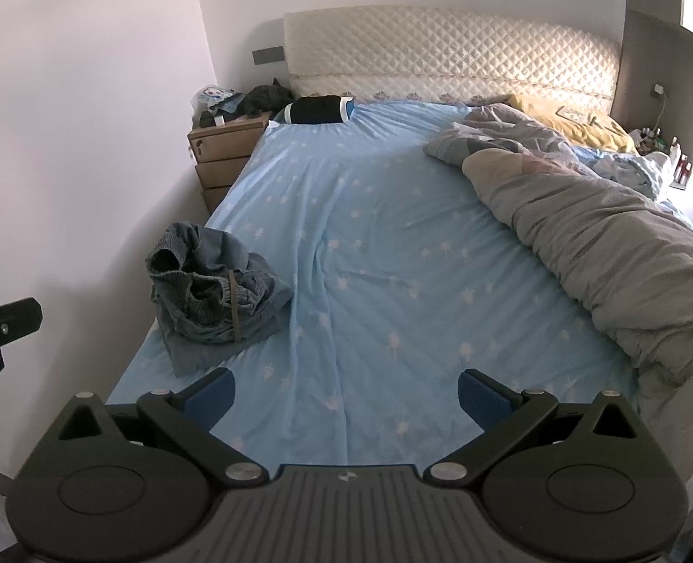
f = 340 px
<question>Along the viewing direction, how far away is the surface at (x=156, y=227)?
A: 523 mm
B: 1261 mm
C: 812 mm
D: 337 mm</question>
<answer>B</answer>
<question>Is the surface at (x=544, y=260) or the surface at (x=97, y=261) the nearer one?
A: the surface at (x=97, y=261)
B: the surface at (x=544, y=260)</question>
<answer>B</answer>
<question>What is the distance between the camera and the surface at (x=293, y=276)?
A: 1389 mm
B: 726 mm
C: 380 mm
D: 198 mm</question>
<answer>B</answer>
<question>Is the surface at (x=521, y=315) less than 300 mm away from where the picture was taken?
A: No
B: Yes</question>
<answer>A</answer>
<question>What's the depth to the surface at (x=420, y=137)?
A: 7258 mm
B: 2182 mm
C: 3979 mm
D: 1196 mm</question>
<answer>D</answer>
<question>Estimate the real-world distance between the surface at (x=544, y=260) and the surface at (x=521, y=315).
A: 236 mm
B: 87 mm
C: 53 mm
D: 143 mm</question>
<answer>D</answer>
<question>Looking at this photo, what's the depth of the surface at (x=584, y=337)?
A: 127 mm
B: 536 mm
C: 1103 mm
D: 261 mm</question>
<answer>B</answer>
